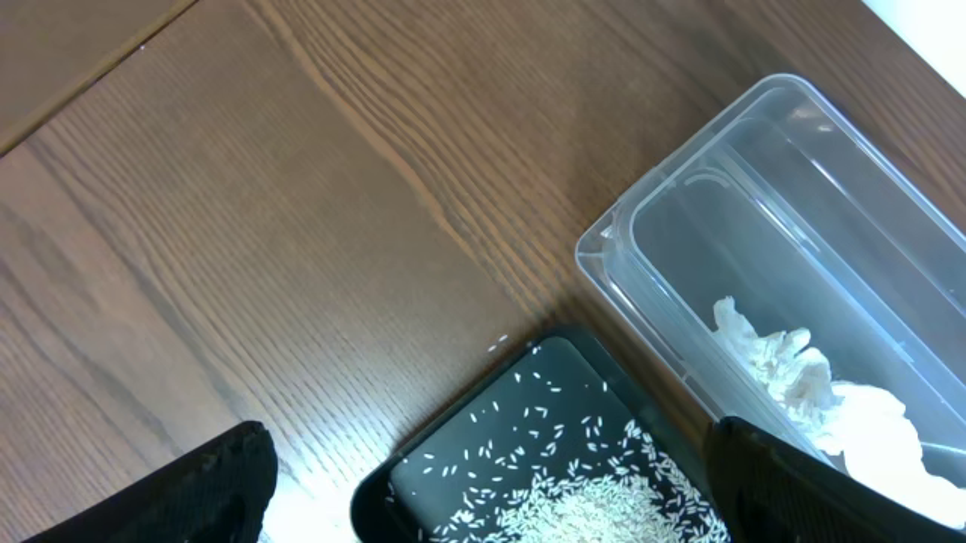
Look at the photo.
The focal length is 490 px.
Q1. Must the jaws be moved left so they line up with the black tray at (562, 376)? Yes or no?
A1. No.

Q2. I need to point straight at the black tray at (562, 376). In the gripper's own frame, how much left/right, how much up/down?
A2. Right by 53 millimeters, down by 140 millimeters.

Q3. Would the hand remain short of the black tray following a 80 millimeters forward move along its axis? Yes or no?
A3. Yes.

